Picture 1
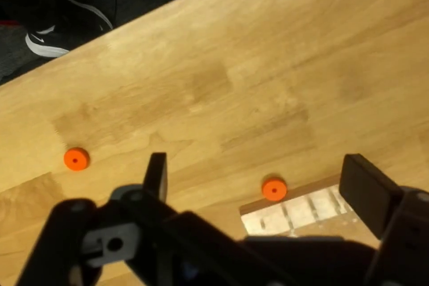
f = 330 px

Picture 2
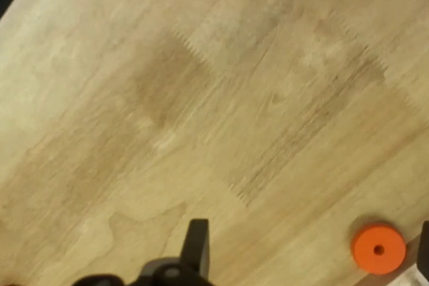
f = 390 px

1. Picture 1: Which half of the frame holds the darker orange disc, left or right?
Left
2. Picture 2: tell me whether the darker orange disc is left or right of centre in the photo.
Right
